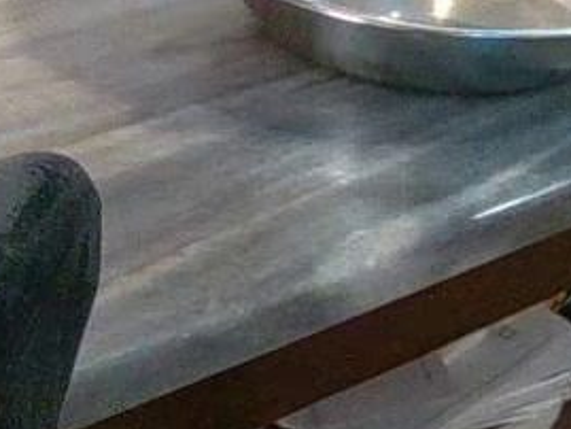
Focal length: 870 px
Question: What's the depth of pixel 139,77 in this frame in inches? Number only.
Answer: 10.3

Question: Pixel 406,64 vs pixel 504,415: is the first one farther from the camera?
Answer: nope

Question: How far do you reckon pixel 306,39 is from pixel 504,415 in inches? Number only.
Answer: 24.3

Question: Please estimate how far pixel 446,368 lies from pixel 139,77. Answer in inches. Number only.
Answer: 23.9

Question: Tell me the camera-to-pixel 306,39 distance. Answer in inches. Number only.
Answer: 10.5

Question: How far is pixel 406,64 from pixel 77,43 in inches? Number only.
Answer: 4.2

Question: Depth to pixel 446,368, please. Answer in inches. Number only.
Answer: 31.8

